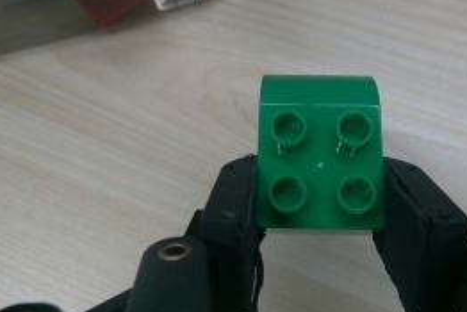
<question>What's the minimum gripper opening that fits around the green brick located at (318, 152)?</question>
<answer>3.1 cm</answer>
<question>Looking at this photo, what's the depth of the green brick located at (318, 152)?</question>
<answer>9.7 cm</answer>
